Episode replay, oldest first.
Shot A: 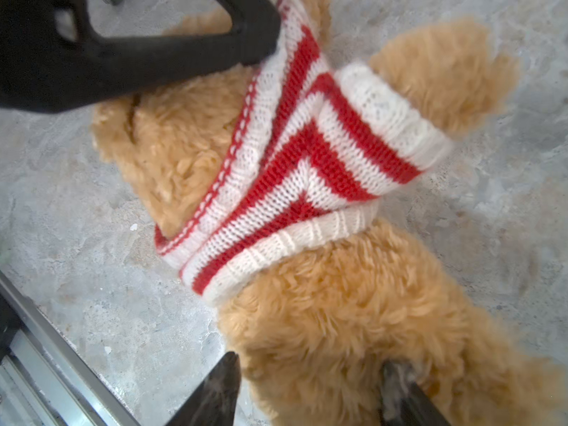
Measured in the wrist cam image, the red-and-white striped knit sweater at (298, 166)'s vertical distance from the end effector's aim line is three inches up.
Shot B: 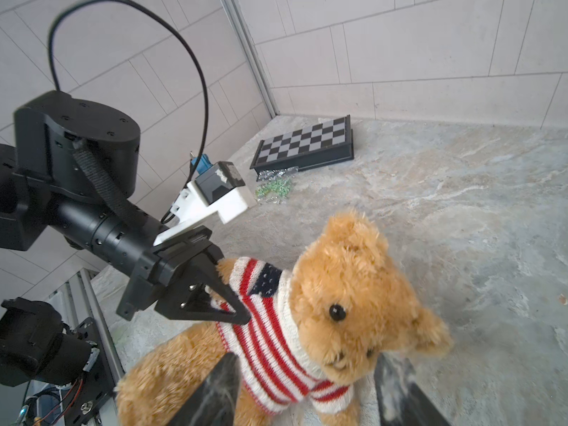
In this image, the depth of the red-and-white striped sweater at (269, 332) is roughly nine inches.
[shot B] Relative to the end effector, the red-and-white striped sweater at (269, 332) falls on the left.
